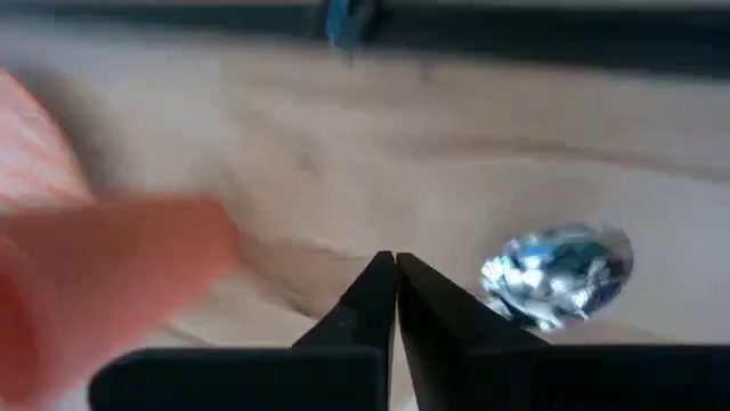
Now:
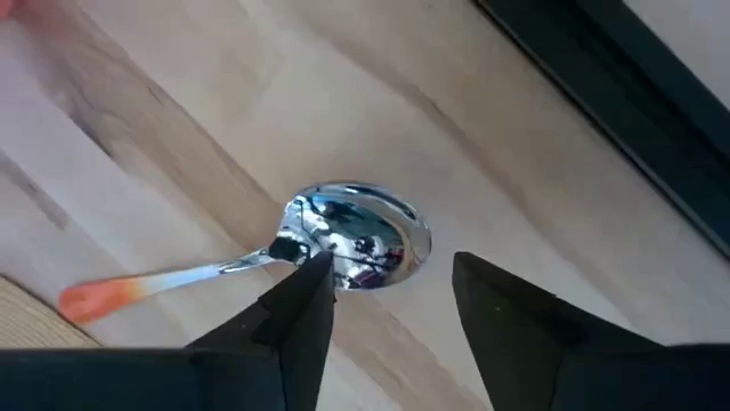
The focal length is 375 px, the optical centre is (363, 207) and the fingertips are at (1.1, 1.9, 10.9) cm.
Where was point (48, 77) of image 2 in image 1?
[265, 290]
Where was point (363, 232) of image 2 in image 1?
[580, 262]
